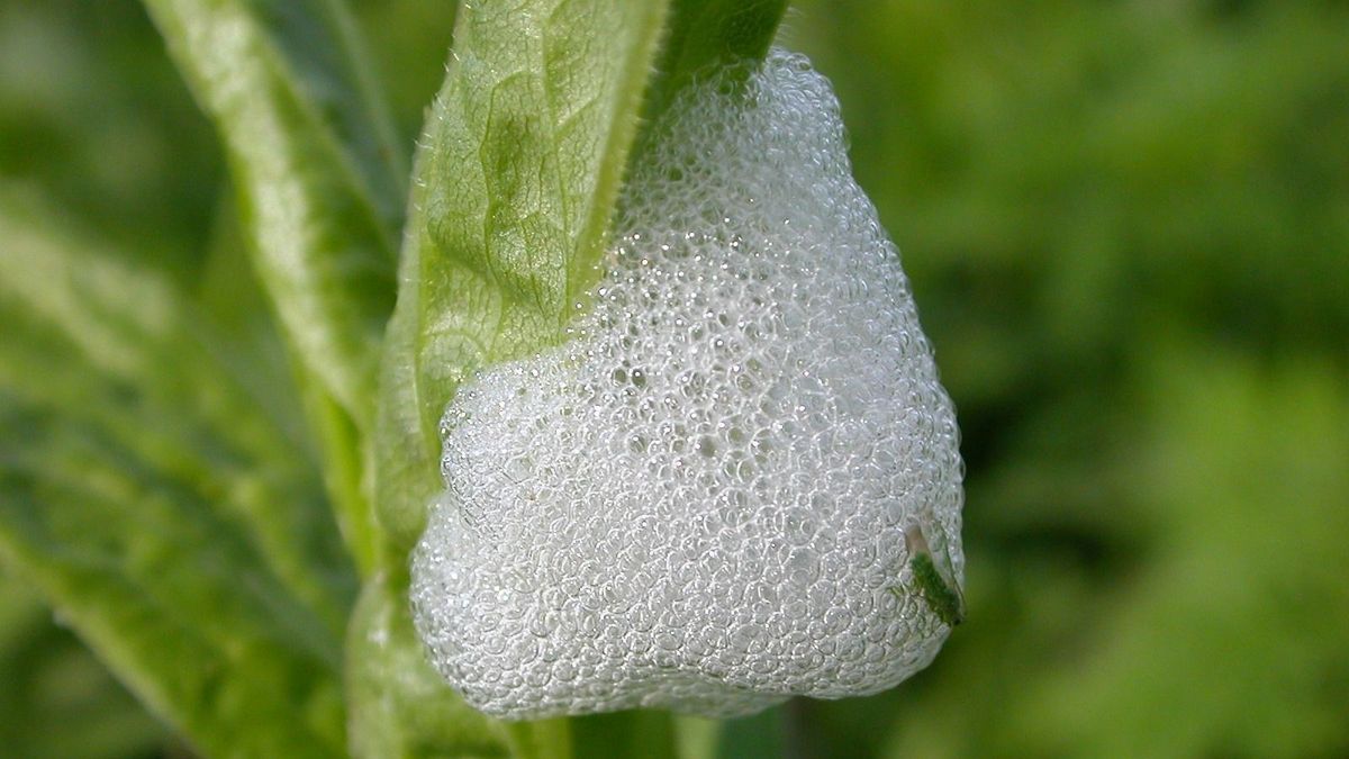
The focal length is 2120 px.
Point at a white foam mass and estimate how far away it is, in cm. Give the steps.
Position in the image: (703, 445)
Opposite edges: (585, 711), (832, 95)
Apparent span = sqrt((832 - 585)^2 + (711 - 95)^2) = 664 px
True span: about 1.8 cm
Distance = focal length * true span / apparent span = 2120 * 1.8 / 664 = 5.7 cm
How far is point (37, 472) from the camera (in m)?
0.070
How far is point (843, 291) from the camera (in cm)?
5.8
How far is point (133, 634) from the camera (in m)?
0.067
